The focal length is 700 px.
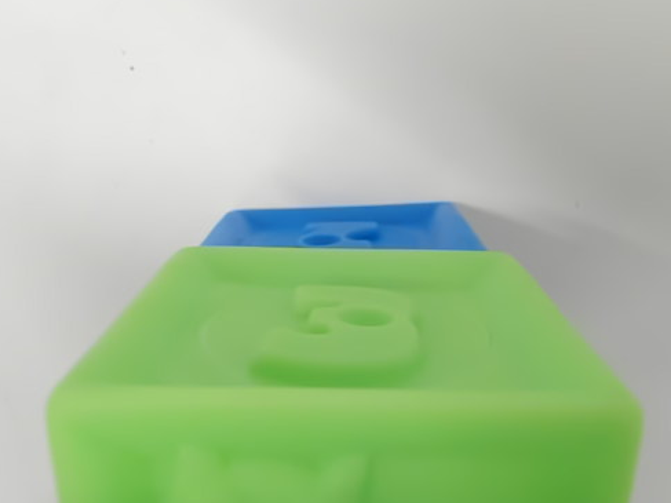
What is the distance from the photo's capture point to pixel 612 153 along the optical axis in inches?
6.28

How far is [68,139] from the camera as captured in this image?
0.163 m

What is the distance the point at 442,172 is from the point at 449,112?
1.4 centimetres

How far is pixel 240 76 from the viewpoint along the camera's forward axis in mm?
159

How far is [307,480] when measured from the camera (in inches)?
2.77

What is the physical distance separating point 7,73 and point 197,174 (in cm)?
4.7

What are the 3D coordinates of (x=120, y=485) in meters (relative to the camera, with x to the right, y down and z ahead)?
(-0.022, 0.024, 0.071)

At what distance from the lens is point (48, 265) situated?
0.170 m

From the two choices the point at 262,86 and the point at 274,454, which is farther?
the point at 262,86

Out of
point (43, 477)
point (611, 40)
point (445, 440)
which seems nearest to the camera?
point (445, 440)

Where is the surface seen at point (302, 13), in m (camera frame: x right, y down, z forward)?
(-0.007, -0.052, 0.155)

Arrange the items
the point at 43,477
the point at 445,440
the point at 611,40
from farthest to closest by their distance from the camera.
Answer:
1. the point at 43,477
2. the point at 611,40
3. the point at 445,440

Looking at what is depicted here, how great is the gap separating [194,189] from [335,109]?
0.038 m

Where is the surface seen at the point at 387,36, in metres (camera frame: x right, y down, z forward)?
(0.012, -0.047, 0.156)

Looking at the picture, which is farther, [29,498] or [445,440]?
[29,498]

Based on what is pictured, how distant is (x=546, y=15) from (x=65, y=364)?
0.459 feet

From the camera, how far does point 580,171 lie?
16.1cm

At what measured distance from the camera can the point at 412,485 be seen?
0.071 meters

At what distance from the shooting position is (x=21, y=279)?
17.1 centimetres

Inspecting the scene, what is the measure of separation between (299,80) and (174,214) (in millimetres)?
43

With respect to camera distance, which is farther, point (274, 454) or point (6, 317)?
point (6, 317)

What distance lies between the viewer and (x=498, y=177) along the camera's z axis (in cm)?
16.2
